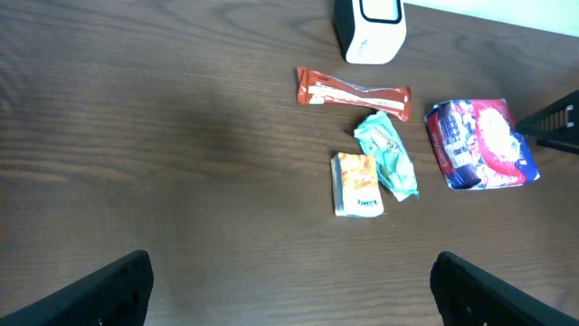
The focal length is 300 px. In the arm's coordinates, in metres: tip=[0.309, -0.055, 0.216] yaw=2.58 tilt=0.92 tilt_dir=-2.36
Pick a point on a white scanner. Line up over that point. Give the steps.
White scanner: pixel (368, 19)
Where the gripper would land: (223, 287)
Offset right in the image ≈ 0.152 m
Offset up in the image ≈ 0.342 m
Image right, in the arm's axes = (cos(yaw), sin(yaw)) = (cos(2.58), sin(2.58)) = (-0.846, 0.533)
Image up, in the arm's axes = (-sin(yaw), cos(yaw)) = (-0.533, -0.846)
Move = offset right · image right + offset up · image up = 0.152 · (-0.846, 0.533) + 0.342 · (-0.533, -0.846) = (-0.311, -0.208) m
New position = tip + move = (0.309, -0.055) + (-0.311, -0.208) = (-0.002, -0.263) m
Distance to move = √((-0.311)² + (-0.208)²) = 0.374 m
Lined up before the move (within 0.02 m)? 0.374 ≥ 0.02, so no
